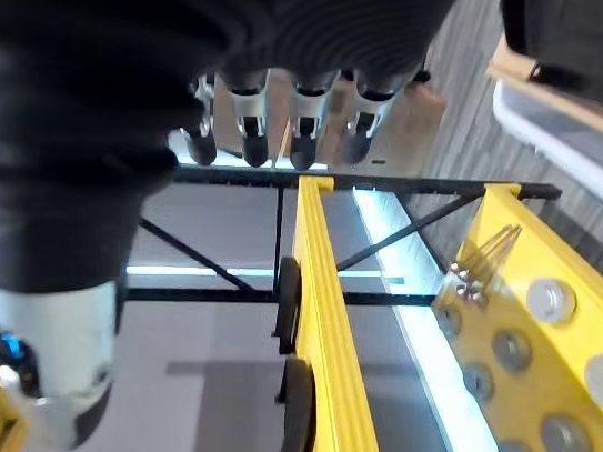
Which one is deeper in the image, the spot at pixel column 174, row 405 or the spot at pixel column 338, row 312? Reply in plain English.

From the camera's viewpoint, the farther of the spot at pixel column 338, row 312 and the spot at pixel column 174, row 405 is the spot at pixel column 174, row 405.

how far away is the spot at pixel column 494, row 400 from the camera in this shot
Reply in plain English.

In camera coordinates, the spot at pixel column 494, row 400 has a depth of 76.1 centimetres.

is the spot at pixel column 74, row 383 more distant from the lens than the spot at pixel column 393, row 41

yes

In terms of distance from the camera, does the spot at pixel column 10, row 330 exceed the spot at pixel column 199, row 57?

yes

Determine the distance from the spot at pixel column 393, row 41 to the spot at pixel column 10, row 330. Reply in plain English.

The spot at pixel column 10, row 330 lies at a distance from the spot at pixel column 393, row 41 of about 16.3 centimetres.

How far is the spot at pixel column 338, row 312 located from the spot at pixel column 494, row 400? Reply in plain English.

Going straight from the spot at pixel column 338, row 312 to the spot at pixel column 494, row 400 covers 46.1 centimetres.

